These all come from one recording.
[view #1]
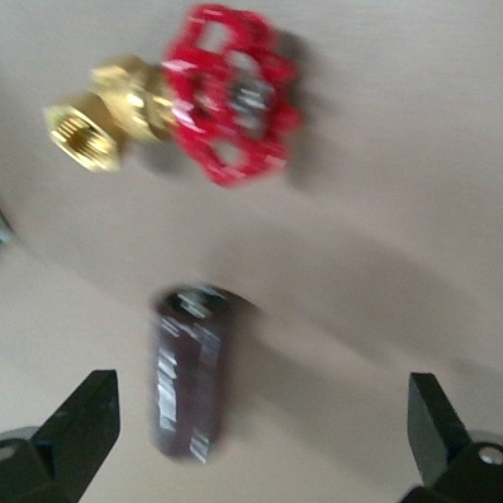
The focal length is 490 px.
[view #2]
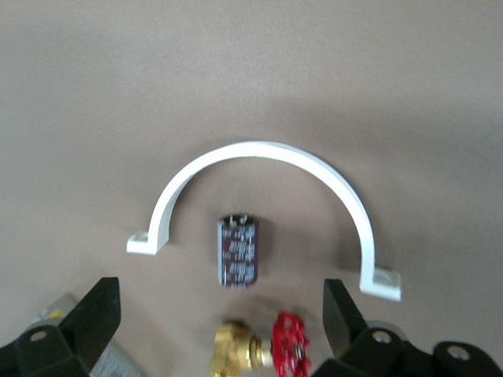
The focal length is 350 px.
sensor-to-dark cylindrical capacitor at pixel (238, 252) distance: 23.9cm
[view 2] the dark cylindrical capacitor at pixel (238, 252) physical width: 2.7cm
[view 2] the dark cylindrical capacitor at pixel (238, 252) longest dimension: 5.3cm
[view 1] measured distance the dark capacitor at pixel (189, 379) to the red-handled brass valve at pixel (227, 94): 10.6cm
